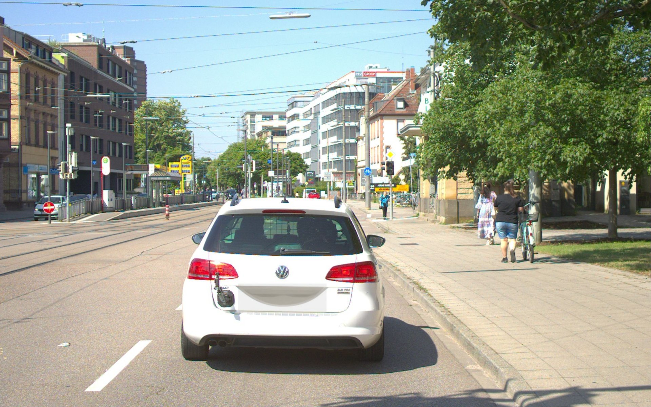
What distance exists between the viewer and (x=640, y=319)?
12.0 meters

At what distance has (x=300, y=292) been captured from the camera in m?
9.00

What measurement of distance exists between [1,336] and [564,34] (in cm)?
1131

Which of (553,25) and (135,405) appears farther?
(553,25)

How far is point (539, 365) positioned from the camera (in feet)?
30.6

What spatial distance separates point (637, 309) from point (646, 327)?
1445 mm

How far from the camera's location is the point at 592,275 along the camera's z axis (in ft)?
58.0

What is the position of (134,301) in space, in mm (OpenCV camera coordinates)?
(-2533, 1361, 15597)

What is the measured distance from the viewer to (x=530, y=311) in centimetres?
1310

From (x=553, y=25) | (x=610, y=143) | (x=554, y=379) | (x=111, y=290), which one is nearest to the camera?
(x=554, y=379)

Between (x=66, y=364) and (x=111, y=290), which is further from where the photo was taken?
(x=111, y=290)

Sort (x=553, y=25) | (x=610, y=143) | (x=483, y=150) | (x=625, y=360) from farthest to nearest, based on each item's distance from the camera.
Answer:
(x=483, y=150), (x=610, y=143), (x=553, y=25), (x=625, y=360)

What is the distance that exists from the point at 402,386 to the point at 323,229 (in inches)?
53.8

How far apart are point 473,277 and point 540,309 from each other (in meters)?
4.91

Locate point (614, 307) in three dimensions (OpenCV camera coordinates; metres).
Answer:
(3.30, 1.21, 13.17)

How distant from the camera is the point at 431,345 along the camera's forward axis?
448 inches

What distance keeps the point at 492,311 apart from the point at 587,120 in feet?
57.7

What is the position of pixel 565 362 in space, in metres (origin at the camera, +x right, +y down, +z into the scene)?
(1.98, 1.32, 9.50)

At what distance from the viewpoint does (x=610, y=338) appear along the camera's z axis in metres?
10.7

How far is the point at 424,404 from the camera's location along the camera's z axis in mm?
8395

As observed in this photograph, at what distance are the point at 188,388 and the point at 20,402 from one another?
1.31 meters

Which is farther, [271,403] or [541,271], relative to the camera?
[541,271]

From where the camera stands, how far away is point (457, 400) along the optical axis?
8.48 metres
